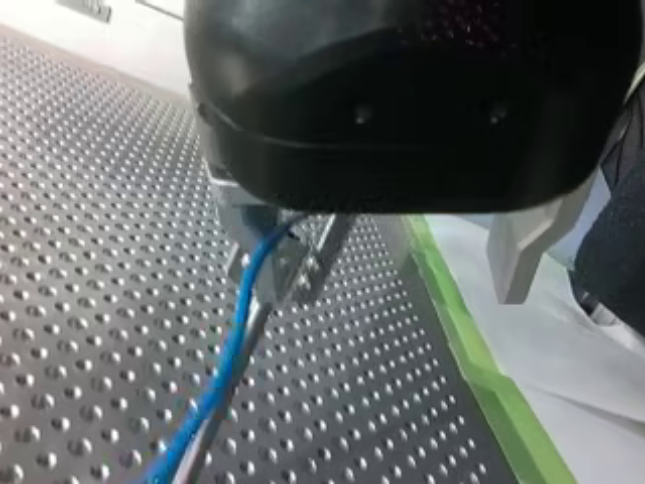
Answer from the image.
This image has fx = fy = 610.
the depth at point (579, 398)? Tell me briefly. From the lens, point (579, 398) is about 486 mm away.
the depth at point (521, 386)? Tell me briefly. From the lens, point (521, 386) is about 461 mm away.
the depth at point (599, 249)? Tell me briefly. From the lens, point (599, 249) is about 849 mm away.
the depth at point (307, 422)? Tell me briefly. From the lens, point (307, 422) is about 317 mm away.
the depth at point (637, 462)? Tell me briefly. From the lens, point (637, 462) is about 431 mm away.
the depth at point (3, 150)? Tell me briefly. From the lens, point (3, 150) is about 451 mm away.
